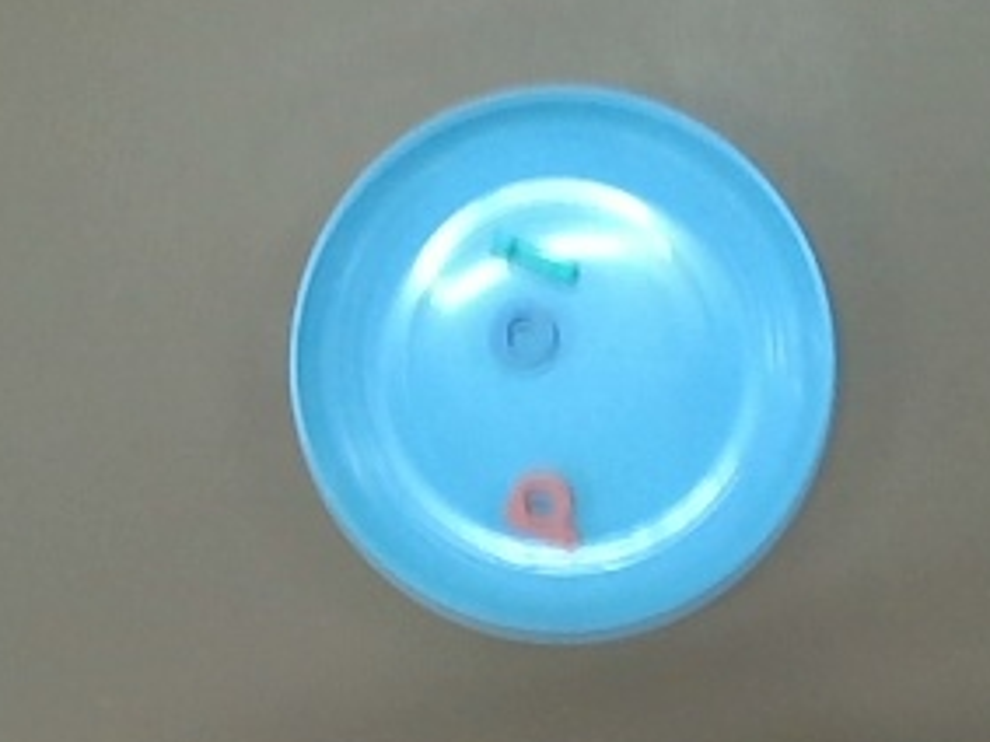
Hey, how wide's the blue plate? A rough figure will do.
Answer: The estimated width of the blue plate is 196 millimeters.
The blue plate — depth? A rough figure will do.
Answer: Looking through the camera, the blue plate is about 504 millimeters away.
